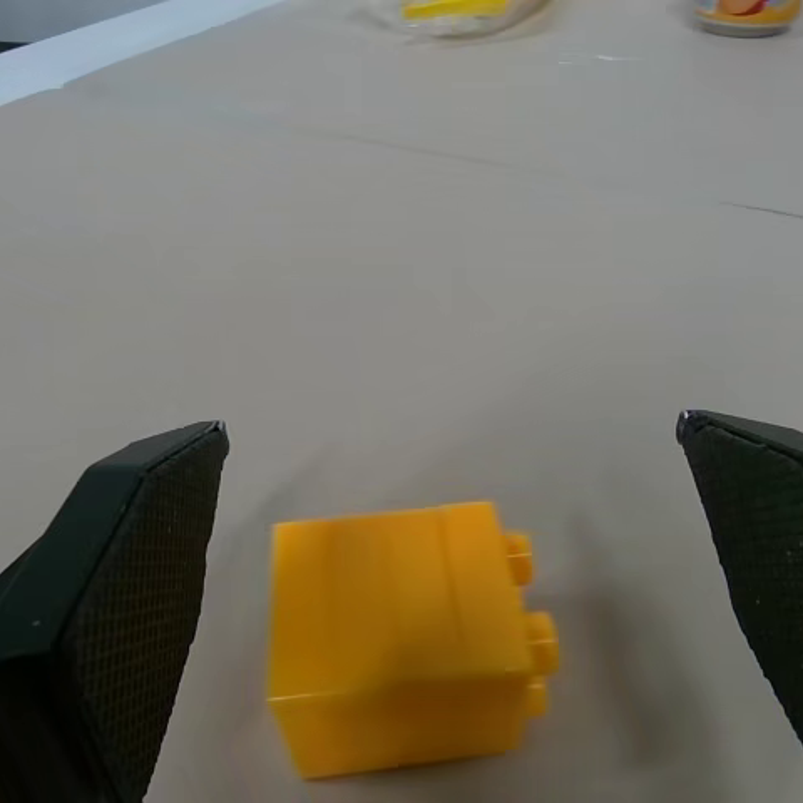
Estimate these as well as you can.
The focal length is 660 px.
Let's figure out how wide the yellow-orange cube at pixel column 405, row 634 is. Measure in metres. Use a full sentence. The breadth of the yellow-orange cube at pixel column 405, row 634 is about 0.046 metres.
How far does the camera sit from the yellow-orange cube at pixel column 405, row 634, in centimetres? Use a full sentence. The z-distance from the camera to the yellow-orange cube at pixel column 405, row 634 is 10.1 centimetres.
